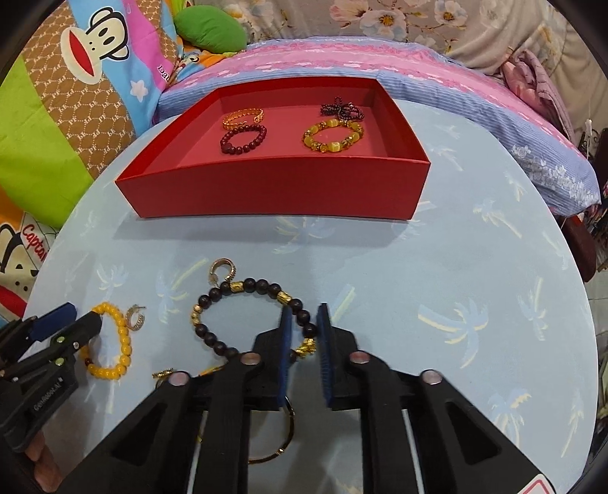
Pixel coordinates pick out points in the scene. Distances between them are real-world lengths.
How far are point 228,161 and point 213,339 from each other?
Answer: 0.105 m
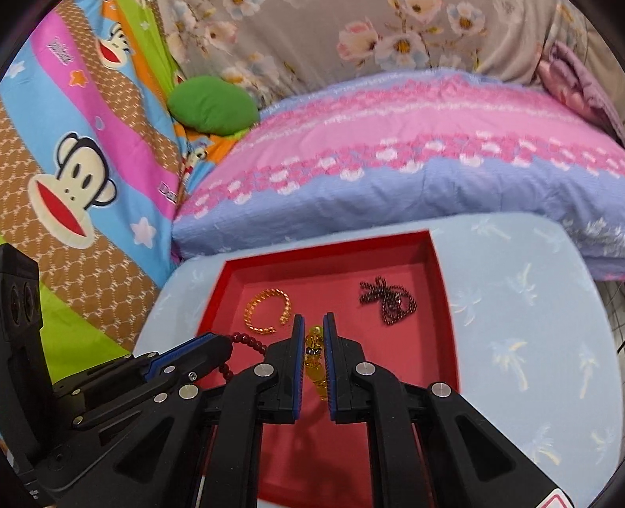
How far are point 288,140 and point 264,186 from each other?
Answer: 0.213 m
